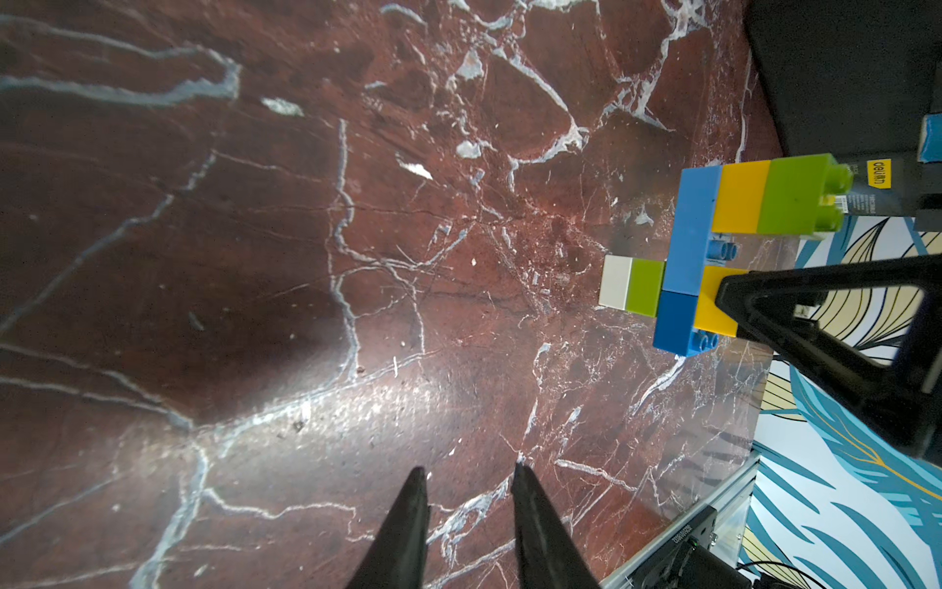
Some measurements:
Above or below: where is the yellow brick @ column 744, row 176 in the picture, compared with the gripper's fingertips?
Above
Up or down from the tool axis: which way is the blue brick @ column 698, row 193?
Up
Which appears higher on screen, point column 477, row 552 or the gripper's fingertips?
The gripper's fingertips
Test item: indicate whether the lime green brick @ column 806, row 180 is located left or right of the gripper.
Right
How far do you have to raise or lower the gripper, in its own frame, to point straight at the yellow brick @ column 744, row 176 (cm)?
6.2 cm up
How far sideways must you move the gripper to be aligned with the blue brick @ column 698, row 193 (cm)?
12.6 cm to the right
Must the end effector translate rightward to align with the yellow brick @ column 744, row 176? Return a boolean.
True
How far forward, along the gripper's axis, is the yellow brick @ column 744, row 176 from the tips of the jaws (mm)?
114 mm
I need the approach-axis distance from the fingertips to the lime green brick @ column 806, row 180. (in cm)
9.9 cm
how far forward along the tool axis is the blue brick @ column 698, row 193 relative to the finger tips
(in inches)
4.8 in
